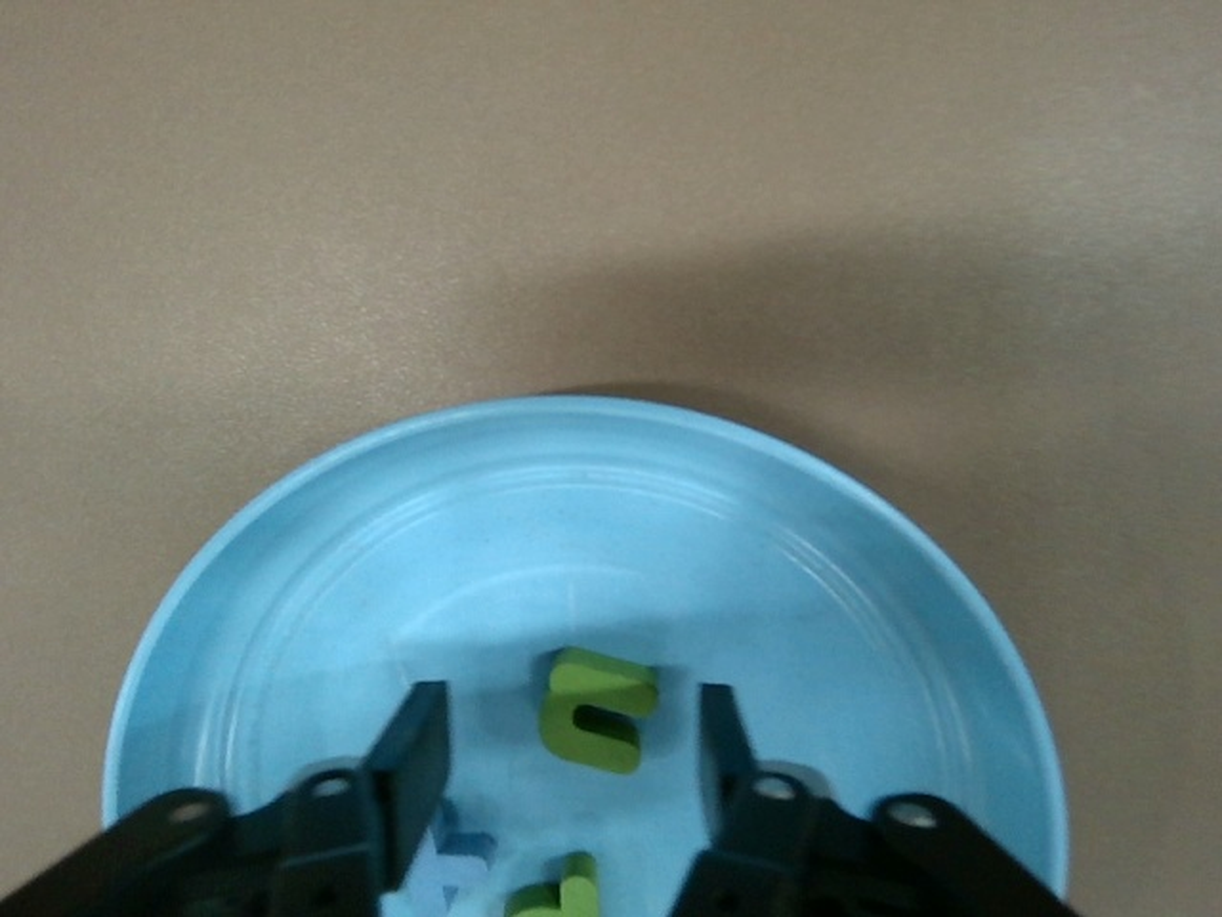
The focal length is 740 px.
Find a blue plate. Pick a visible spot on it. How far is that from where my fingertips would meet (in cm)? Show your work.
Where the fingertips would meet: pixel (570, 746), depth ≈ 16.4 cm
Blue plate: pixel (464, 543), depth ≈ 16.3 cm
Ahead = object depth − fingertip depth = 16.3 − 16.4 = -0.1 cm
Right of the fingertips ≈ -2.3 cm
Down from the fingertips ≈ -4.5 cm
Distance = √(ahead² + right² + down²) = √((-0.1)² + (-2.3)² + (-4.5)²) = 5.1 cm
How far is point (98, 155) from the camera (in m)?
0.158
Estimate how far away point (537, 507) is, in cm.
16.0
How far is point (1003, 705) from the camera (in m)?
0.147
